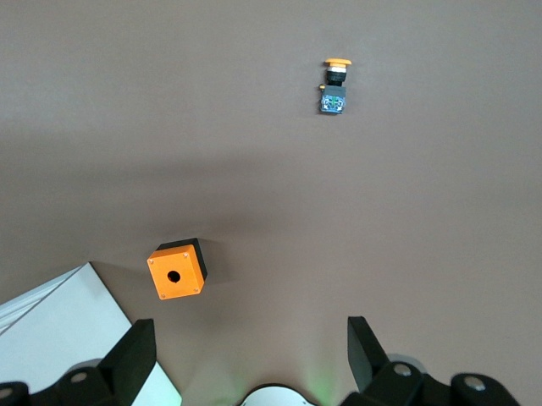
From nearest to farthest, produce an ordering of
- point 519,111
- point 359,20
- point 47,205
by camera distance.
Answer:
point 359,20 < point 519,111 < point 47,205

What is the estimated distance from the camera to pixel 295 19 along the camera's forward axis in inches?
19.09

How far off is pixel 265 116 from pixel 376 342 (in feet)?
1.478

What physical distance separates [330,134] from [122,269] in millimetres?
449

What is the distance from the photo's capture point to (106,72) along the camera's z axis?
1.679ft

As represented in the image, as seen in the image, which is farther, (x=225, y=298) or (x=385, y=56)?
(x=225, y=298)

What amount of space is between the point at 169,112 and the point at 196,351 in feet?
1.518

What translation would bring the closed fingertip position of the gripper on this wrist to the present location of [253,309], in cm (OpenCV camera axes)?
(-2.6, 14.1, 46.2)

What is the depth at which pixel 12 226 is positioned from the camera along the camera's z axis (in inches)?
23.14

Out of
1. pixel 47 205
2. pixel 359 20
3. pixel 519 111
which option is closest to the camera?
pixel 359 20

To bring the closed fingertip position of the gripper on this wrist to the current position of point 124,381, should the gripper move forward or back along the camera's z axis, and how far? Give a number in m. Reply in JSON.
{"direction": "back", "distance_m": 0.045}

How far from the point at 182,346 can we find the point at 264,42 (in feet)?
1.900

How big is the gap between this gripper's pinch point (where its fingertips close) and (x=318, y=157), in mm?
412

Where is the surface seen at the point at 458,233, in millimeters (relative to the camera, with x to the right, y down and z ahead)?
(328, 52, 575)

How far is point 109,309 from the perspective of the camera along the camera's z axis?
1.955 feet

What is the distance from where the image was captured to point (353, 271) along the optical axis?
60.0cm

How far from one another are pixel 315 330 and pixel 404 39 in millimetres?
529

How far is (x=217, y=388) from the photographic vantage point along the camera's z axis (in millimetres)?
682

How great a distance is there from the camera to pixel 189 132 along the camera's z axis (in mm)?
535

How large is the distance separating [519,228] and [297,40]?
0.498 metres

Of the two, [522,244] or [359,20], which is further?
[522,244]

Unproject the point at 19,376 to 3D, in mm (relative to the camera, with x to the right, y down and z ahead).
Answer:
(-309, 211, 398)

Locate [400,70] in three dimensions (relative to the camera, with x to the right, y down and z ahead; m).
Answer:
(0.196, -0.206, 0.502)

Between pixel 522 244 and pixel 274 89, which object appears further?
pixel 522 244

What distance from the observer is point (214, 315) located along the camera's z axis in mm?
631

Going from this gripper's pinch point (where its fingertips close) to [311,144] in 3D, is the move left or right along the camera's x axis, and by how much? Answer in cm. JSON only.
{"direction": "right", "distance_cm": 7.4}

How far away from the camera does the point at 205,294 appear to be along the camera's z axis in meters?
0.619
